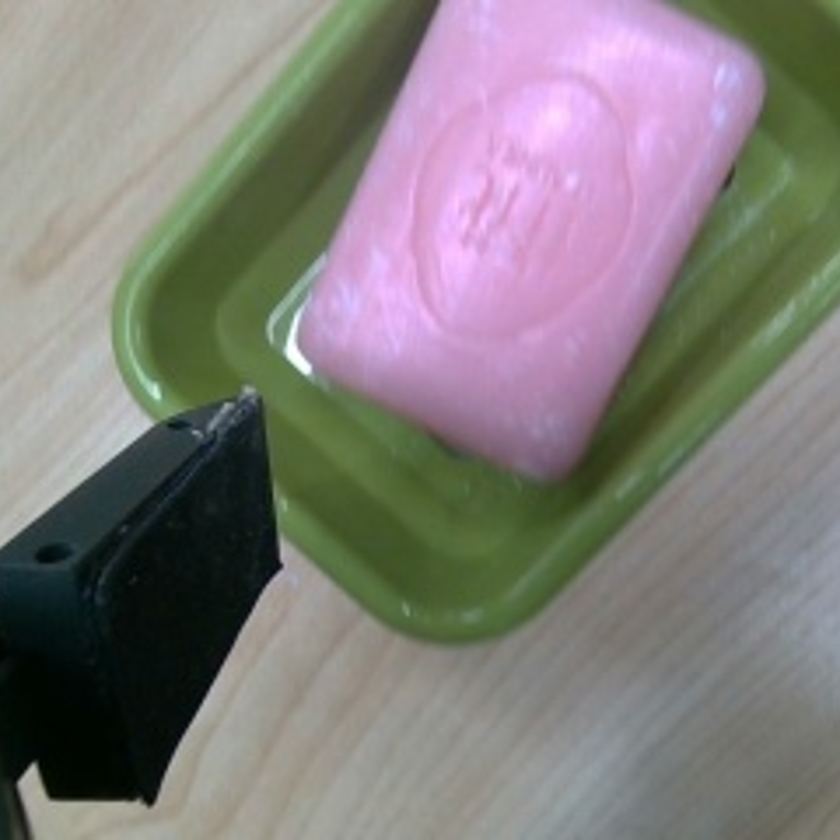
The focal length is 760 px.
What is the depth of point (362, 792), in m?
0.176
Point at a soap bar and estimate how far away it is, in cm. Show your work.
Location: (575, 106)
Opposite edges: (382, 137), (670, 281)
Span in pixels = sqrt((670 - 382)**2 + (281 - 137)**2) = 322 px
True span ~ 5.0 cm
Depth = focal length * true span / span in pixels = 760 * 5.0 / 322 = 11.8 cm
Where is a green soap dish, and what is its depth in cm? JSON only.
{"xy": [453, 544], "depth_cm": 15.2}
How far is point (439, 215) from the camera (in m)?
0.116
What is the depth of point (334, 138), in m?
0.135
